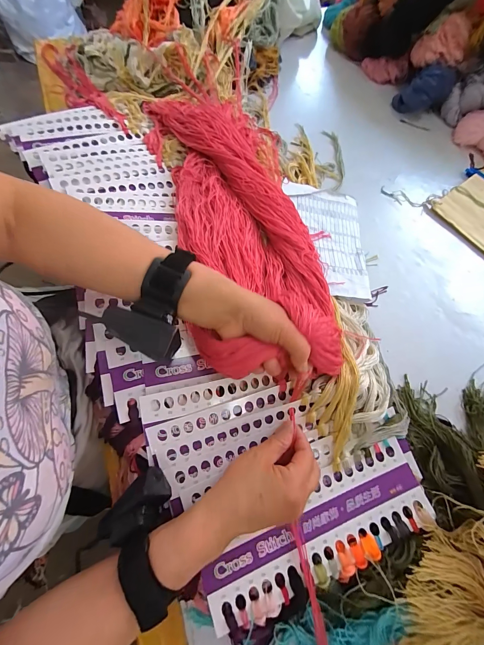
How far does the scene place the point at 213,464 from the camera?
319 mm

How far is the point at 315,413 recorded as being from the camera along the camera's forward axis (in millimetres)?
330

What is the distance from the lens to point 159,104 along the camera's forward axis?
1.607ft

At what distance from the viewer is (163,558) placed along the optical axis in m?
0.253

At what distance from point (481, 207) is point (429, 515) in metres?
0.513

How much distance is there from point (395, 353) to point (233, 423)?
254mm

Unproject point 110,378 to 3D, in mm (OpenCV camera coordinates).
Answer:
(-134, 57, 310)

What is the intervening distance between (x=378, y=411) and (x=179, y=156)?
1.518ft

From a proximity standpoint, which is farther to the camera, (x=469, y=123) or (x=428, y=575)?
(x=469, y=123)

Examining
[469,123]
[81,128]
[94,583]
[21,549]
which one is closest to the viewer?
[21,549]

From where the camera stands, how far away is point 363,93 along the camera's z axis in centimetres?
63.7

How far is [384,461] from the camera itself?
33.1 centimetres

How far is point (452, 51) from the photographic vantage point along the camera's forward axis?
522 mm

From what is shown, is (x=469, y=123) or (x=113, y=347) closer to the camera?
(x=113, y=347)

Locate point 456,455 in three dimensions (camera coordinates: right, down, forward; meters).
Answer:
(0.253, 0.155, 0.340)

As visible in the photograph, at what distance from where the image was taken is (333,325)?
300 mm

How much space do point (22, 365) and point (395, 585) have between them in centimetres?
37.8

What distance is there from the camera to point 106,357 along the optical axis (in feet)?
1.023

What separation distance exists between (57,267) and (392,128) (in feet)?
2.278

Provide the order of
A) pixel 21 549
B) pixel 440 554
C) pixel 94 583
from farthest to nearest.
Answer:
pixel 440 554 > pixel 94 583 > pixel 21 549

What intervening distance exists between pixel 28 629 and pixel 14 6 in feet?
8.395

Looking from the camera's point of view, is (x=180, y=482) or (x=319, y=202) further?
(x=319, y=202)

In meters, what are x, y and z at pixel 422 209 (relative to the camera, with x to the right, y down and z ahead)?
(0.334, -0.208, 0.507)
